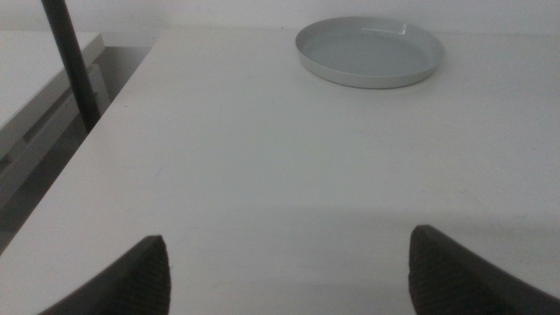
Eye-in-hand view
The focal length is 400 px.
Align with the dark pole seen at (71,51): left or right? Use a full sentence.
The dark pole seen at (71,51) lies to the gripper's left.

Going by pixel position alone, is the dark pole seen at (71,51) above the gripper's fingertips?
Yes.

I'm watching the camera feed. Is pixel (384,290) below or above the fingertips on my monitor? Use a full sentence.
In the image, pixel (384,290) is below the fingertips.

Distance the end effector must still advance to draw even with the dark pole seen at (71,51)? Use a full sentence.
In the gripper's forward direction, the gap from the tips to the dark pole seen at (71,51) measures 11.2 inches.

